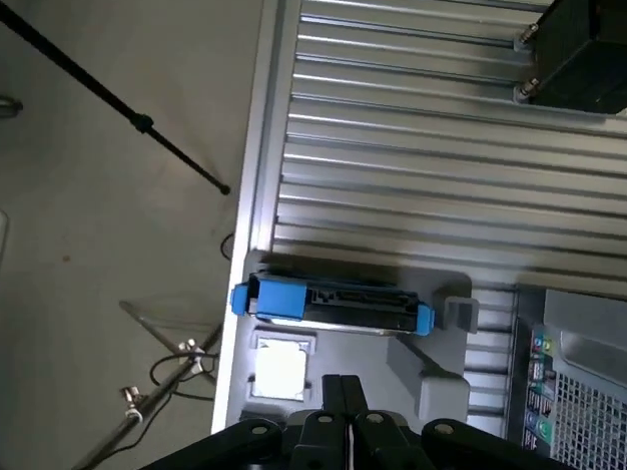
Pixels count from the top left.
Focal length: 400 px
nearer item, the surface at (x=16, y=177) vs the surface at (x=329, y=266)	The surface at (x=329, y=266).
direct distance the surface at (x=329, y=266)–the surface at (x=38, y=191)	4.0 feet.
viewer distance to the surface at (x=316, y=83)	1.3 feet.
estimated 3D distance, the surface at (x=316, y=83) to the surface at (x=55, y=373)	4.1 feet.
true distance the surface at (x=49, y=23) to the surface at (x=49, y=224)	2.1 feet.
